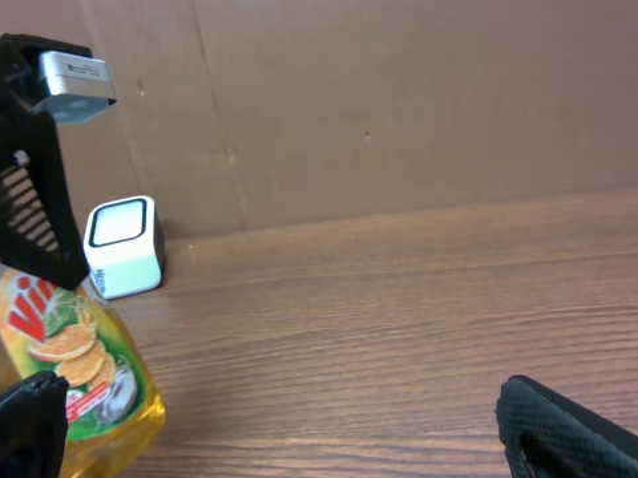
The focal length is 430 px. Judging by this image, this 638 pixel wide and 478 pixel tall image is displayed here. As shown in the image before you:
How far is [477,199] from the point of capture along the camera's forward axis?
607mm

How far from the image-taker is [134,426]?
0.217 meters

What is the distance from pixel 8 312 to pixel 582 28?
612mm

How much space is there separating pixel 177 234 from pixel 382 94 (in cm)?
36.7

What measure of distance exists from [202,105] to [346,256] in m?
0.281

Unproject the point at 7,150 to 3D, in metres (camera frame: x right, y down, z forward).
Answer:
(-0.126, -0.036, 0.166)

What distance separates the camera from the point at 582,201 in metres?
0.571

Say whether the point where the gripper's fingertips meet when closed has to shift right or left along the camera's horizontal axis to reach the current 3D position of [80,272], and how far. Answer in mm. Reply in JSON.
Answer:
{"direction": "left", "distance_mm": 108}

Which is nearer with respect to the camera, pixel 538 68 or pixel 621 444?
pixel 621 444

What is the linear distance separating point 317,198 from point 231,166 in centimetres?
13.0

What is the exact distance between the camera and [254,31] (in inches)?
20.80

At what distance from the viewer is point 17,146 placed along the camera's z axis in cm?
16.9

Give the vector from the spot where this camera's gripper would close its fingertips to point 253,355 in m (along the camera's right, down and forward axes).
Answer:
(-0.054, 0.072, 0.296)

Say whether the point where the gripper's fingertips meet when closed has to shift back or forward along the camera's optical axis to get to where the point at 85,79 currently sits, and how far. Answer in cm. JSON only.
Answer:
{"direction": "forward", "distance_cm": 12.3}

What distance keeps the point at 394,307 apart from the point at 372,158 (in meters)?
0.242

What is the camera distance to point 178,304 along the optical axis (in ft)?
1.600

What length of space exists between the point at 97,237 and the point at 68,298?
1.197 feet

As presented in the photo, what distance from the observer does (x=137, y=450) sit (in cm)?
22.1

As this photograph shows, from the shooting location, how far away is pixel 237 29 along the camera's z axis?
20.81 inches

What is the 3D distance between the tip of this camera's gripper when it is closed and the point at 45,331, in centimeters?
15.0

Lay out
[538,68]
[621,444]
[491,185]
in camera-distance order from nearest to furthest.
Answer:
[621,444] → [538,68] → [491,185]

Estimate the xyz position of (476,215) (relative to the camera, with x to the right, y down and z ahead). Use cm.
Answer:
(20.7, -3.1, 58.1)

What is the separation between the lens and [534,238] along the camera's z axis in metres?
0.506

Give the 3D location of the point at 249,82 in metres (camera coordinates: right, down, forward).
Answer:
(-0.092, -0.204, 0.557)

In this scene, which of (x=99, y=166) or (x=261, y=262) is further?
(x=99, y=166)

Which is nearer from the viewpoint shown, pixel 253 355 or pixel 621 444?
pixel 621 444

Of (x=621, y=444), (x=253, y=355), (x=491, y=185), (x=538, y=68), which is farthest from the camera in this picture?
(x=491, y=185)
